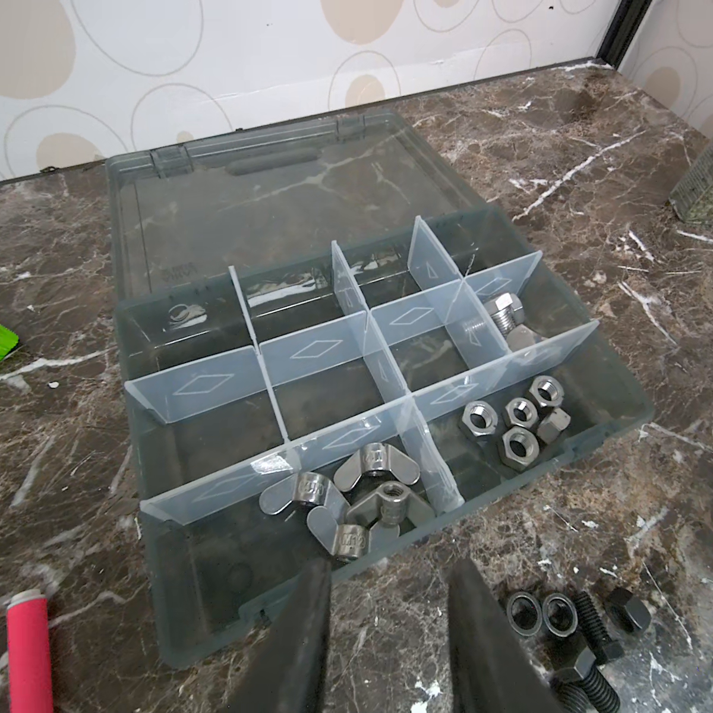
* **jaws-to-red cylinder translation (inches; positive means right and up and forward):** -6.8, -4.9, 2.1
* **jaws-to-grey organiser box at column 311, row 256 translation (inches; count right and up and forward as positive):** -2.1, 0.6, 9.2
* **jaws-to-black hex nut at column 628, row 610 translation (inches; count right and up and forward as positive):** 5.3, -5.2, 3.0
